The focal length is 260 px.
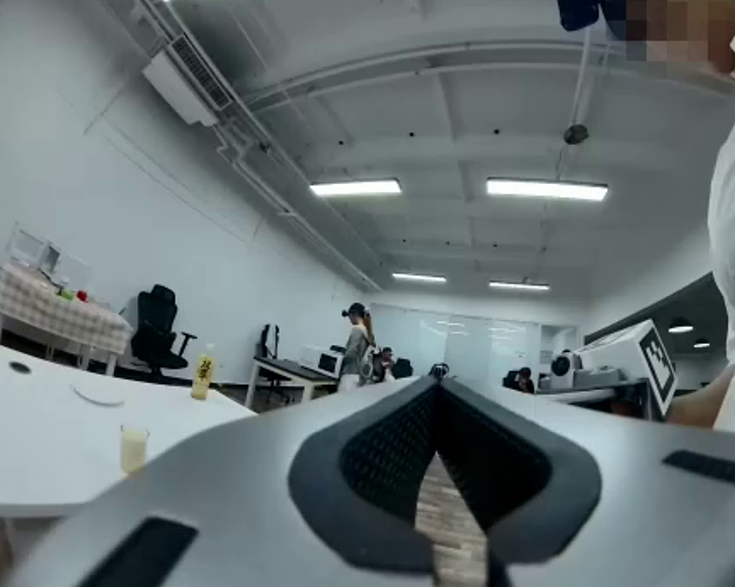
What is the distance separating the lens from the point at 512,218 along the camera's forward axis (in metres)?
3.809

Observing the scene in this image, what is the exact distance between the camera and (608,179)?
218.3cm

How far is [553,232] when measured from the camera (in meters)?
3.745

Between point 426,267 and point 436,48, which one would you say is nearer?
point 436,48

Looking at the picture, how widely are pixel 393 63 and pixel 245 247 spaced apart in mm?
3204

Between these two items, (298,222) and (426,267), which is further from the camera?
(426,267)

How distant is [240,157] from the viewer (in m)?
2.867

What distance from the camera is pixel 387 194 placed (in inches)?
168.11

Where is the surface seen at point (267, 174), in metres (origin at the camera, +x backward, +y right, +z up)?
(-3.656, -1.561, 1.726)

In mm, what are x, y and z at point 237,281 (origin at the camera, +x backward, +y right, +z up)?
(-3868, -1961, 145)

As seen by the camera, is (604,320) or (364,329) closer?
(364,329)

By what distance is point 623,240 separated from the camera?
3043 mm

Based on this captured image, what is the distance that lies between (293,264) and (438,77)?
3.861m

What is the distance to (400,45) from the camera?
1603 mm

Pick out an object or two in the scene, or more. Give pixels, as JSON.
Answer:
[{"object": "cup", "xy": [133, 448]}]

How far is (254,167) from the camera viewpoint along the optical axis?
341.5cm

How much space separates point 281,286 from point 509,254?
4595 millimetres

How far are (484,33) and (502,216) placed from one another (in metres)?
3.094
